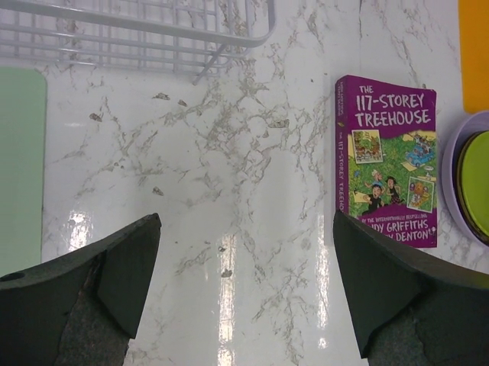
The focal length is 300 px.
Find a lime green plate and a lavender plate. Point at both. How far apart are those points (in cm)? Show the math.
Lime green plate: pixel (474, 165), depth ≈ 38.9 cm
Lavender plate: pixel (476, 123), depth ≈ 42.2 cm
Gap in the image plane ≈ 6.8 cm
Depth gap = 42.2 - 38.9 = 3.3 cm
Total distance = √(gap in the image plane² + depth gap²) = √(6.8² + 3.3²) = 7.6 cm
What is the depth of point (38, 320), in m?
0.064
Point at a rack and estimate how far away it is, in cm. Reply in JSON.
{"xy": [191, 37], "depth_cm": 19.4}
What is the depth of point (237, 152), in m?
0.309
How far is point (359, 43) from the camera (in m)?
0.380
